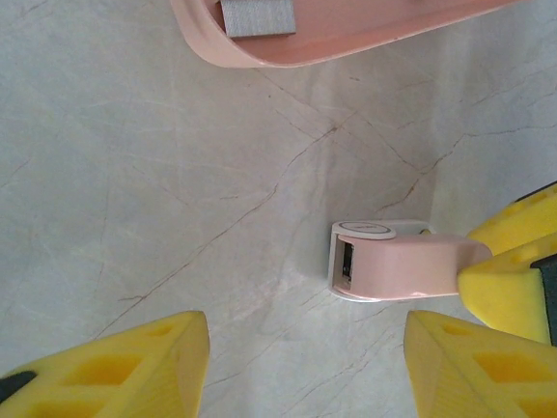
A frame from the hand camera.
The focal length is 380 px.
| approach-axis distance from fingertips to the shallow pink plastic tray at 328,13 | 3.7 in |
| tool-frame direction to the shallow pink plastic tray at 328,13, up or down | up |
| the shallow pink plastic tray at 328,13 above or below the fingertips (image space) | above |
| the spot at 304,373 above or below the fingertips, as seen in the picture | below |
